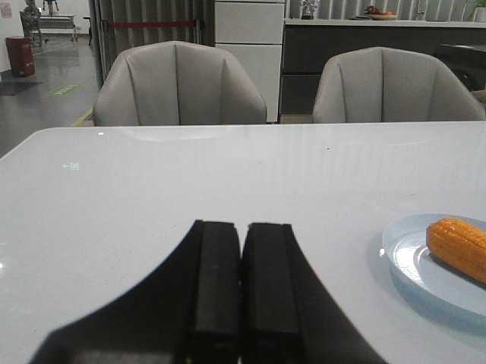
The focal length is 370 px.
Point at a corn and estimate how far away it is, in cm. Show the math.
Position in the image: (454, 240)
Opposite edges: (451, 265), (472, 225)
Size in pixels = sqrt((472 - 451)^2 + (265 - 225)^2) = 45 px
Real size ≈ 5.0 cm
Distance from the camera = focal length * real size / size in pixels = 370 * 5.0 / 45 = 41.1 cm
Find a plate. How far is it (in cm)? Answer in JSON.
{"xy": [407, 252], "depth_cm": 43.6}
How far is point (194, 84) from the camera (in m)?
1.160
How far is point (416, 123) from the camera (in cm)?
96.0
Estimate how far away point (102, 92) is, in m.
1.040
